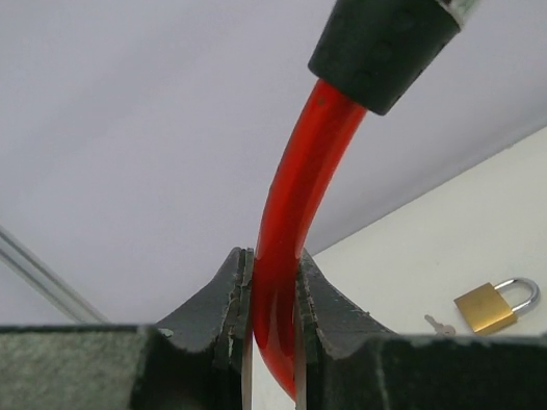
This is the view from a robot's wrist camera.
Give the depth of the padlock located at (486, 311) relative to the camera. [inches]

Its depth is about 14.9 in.

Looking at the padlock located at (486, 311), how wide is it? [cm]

4.2 cm or so.

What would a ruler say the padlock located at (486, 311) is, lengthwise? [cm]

It's about 7.3 cm long.

